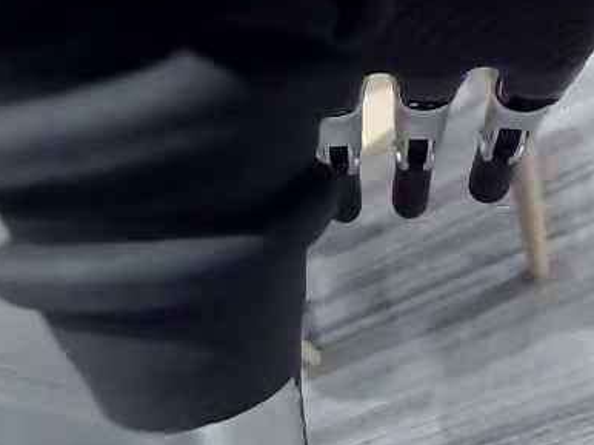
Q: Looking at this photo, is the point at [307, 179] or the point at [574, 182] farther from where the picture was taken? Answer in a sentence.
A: I'd go with the point at [574, 182].
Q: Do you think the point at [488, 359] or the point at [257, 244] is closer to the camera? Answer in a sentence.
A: The point at [257, 244] is closest.
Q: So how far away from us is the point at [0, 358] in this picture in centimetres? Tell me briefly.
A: Looks like 43.7cm.
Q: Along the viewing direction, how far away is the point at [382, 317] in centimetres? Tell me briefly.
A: 69.0cm from the camera.
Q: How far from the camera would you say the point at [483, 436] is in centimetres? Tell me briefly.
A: Around 54.2cm.
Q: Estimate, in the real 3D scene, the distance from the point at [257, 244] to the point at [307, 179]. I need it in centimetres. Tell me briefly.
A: About 1.1cm.
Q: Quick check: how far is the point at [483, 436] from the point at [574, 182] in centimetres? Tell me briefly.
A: Around 37.9cm.
